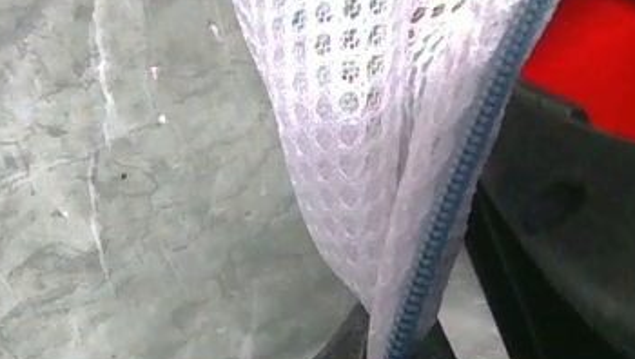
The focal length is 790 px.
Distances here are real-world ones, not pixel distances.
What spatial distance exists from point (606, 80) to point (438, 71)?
69 mm

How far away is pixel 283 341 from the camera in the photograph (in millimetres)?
172

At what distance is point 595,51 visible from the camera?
0.492 feet

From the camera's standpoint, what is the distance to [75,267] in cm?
15.6

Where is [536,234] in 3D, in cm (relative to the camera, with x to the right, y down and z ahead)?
(2.6, 0.7, 9.1)

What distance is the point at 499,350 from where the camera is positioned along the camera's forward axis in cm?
18.9

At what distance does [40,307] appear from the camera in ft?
0.510

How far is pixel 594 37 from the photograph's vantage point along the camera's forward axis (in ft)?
0.494

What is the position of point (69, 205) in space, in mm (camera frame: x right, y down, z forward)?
(-45, 5, 153)

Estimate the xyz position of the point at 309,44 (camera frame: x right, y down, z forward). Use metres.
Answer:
(-0.001, -0.018, 0.108)

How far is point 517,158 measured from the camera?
0.348ft

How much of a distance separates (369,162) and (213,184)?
2.38 inches

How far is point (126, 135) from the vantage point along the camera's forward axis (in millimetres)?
153

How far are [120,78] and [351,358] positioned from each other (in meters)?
0.074

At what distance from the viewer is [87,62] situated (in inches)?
5.86
